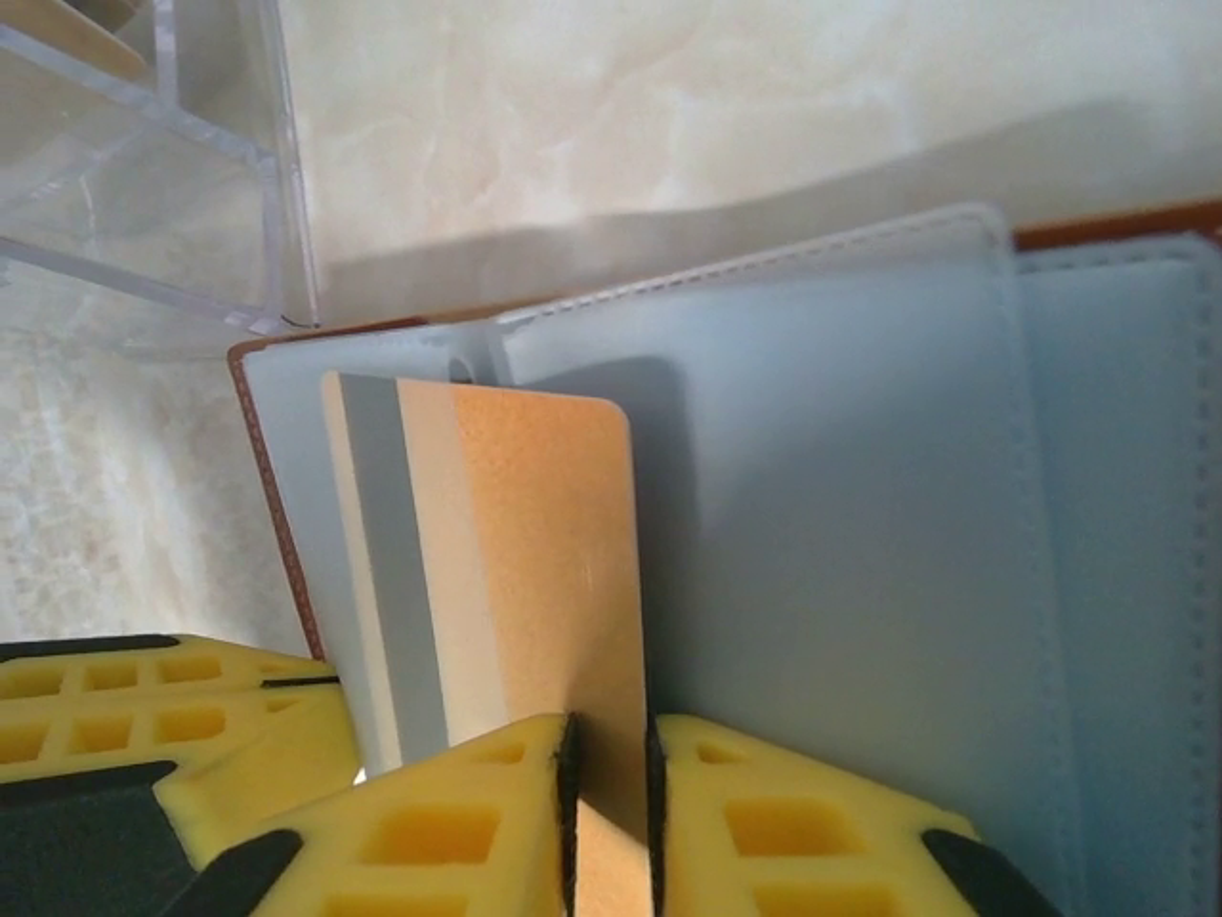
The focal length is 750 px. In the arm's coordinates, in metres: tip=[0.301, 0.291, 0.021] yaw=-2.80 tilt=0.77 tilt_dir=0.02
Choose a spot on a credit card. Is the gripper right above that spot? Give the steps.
Credit card: at (501, 553)
Where the gripper would land: (616, 750)
Offset right in the picture ≈ -0.015 m
Offset up in the picture ≈ 0.023 m
Picture right, in the arm's axes = (cos(yaw), sin(yaw)) = (cos(-2.80), sin(-2.80)) = (-0.942, -0.335)
Picture up, in the arm's axes = (-sin(yaw), cos(yaw)) = (0.335, -0.942)
Move = offset right × picture right + offset up × picture up = -0.015 × (-0.942, -0.335) + 0.023 × (0.335, -0.942) = (0.022, -0.017) m
Target = tip + move = (0.301, 0.291) + (0.022, -0.017) = (0.323, 0.274) m
Length of the move = √(0.022² + (-0.017)²) = 0.028 m
Lined up (within 0.02 m)? 0.028 ≥ 0.02, so no
